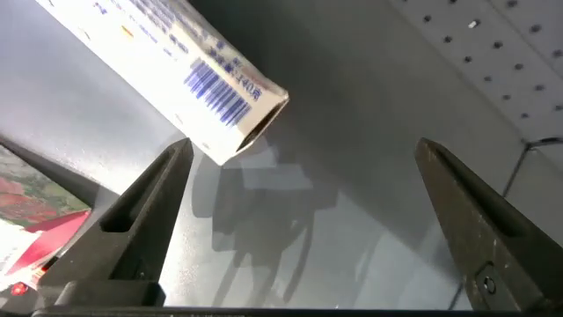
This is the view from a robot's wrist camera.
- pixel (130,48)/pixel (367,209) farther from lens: Pixel (367,209)
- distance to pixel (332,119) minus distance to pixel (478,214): 13.8cm
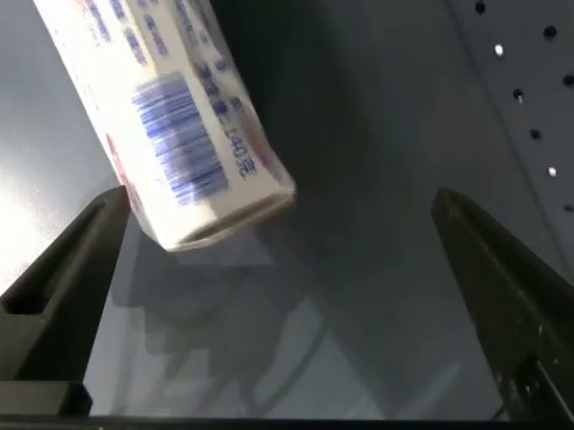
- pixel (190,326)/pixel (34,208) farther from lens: Pixel (190,326)
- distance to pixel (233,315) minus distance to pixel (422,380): -4.9cm
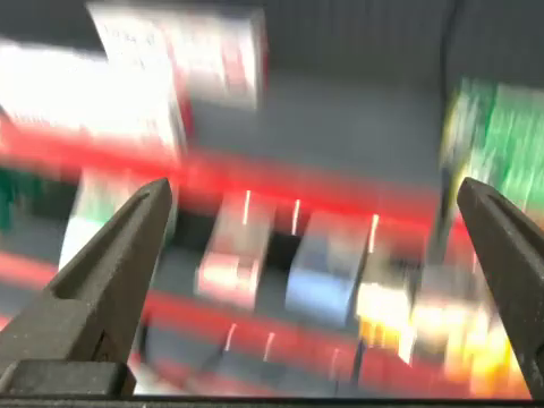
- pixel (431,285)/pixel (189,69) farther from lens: Pixel (431,285)
